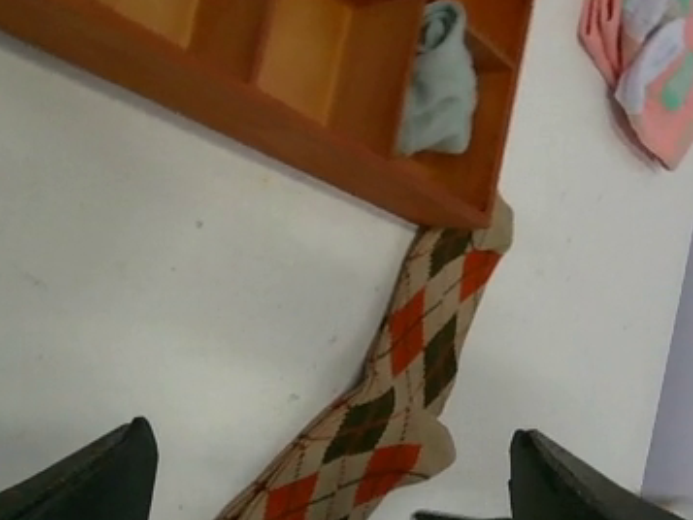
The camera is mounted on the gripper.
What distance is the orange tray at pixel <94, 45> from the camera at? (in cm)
25.5
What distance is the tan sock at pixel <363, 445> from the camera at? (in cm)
40.9
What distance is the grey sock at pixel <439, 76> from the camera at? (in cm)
35.2
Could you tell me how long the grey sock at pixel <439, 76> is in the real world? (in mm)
71
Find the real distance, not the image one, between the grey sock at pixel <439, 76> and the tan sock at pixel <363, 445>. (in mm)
190
